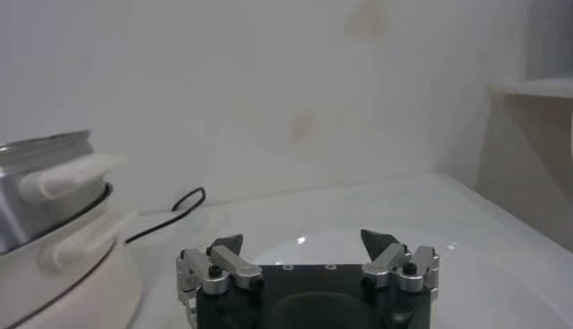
quick q: the spot at (30, 51) under 0.42 m from the cam? Format: JSON
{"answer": false}
I want to know how far the spot at (264, 305) is from the camera. Answer in metres. Format: JSON
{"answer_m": 0.133}
So how far away from us is the spot at (338, 106) in this picture in metres? Format: JSON
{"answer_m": 0.578}
Along the camera's depth axis, how much farther is the spot at (293, 142) than the spot at (470, 229) in metres? Format: JSON
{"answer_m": 0.201}
